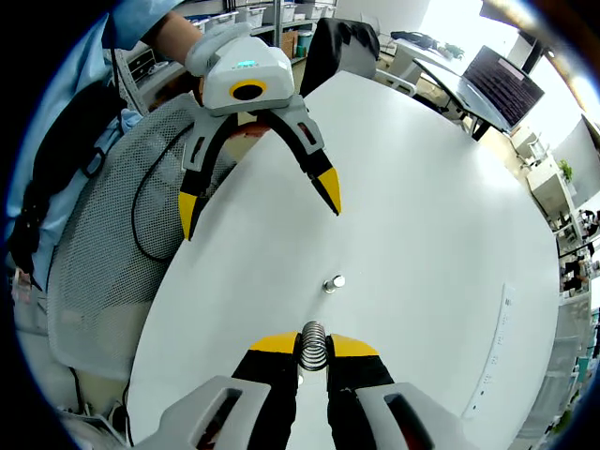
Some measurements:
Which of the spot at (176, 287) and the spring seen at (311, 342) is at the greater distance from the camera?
I'd go with the spot at (176, 287).

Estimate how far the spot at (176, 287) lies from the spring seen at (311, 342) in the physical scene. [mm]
~222 millimeters

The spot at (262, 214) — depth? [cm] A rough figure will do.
The spot at (262, 214) sits about 27 centimeters away.

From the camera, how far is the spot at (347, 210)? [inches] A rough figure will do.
Estimated at 11 inches.

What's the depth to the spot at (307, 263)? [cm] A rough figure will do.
Somewhere near 25 centimeters.

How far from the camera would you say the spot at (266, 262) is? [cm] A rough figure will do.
About 25 centimeters.

